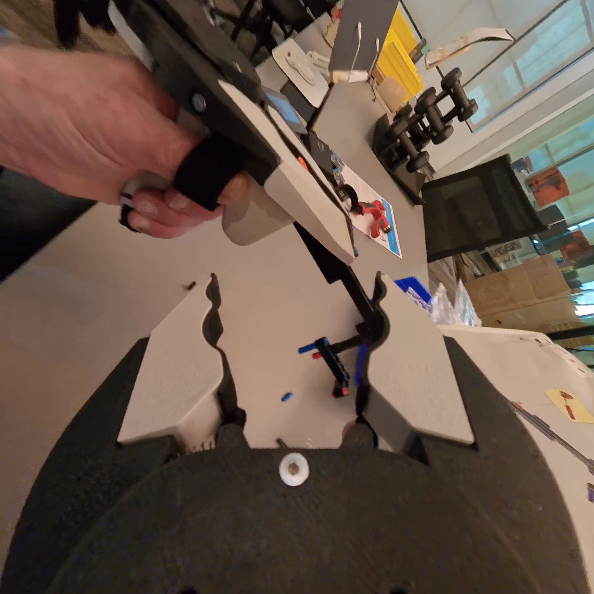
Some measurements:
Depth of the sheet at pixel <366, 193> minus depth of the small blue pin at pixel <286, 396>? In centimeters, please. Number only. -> 42
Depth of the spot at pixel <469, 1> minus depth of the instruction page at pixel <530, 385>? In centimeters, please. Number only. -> 283
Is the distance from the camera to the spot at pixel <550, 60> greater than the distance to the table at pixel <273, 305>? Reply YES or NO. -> YES.
